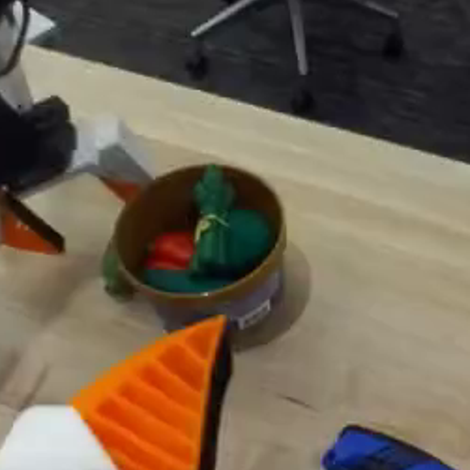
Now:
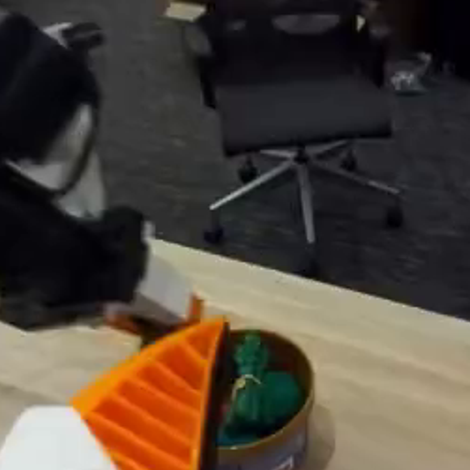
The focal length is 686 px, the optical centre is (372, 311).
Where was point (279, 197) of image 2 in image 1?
[268, 21]
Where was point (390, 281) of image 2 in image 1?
[388, 118]
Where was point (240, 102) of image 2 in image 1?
out of view
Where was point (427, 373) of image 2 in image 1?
[431, 225]
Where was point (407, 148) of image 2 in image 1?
out of view
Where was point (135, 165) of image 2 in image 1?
out of view
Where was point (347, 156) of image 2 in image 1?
out of view
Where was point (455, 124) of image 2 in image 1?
out of view
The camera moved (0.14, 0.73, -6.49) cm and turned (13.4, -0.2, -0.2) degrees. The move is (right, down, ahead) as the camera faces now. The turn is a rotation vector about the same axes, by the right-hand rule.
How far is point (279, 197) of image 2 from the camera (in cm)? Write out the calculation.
Match in image 1: (268, 21)
Lens distortion: small
Without the rotation = (268, 21) rotated by (-13.4, 0.2, 0.2) degrees = (278, 196)
Parallax in x = 278 - 279 = -1 px, too small to triangulate
Depth ≈ 237.3 cm
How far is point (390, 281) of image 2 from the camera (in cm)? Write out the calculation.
Match in image 1: (388, 118)
Lens distortion: small
Without the rotation = (388, 118) rotated by (-13.4, 0.2, 0.2) degrees = (390, 283)
Parallax in y = 283 - 281 = 2 px, too small to triangulate
Depth ≈ 206.6 cm
